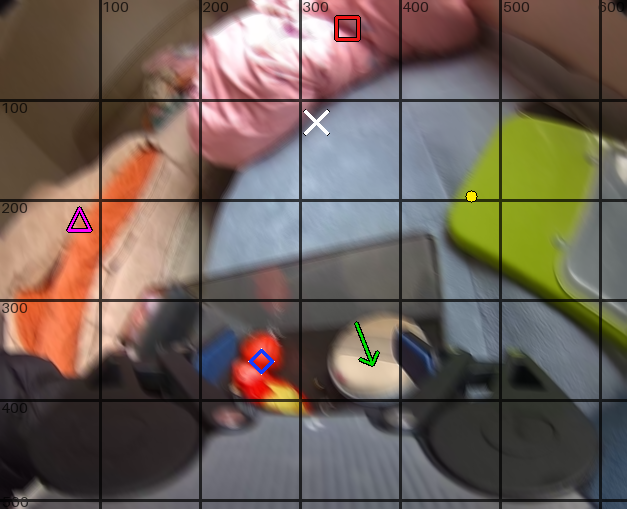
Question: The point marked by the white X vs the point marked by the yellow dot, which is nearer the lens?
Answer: the point marked by the yellow dot

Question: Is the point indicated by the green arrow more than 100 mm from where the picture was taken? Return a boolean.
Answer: true

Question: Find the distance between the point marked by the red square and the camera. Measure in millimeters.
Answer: ~566 mm

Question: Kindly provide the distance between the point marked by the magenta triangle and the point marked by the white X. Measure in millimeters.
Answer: ~779 mm

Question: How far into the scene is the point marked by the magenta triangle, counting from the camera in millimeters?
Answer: ~681 mm

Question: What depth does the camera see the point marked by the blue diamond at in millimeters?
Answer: ~352 mm

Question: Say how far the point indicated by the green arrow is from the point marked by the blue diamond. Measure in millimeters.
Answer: ~155 mm

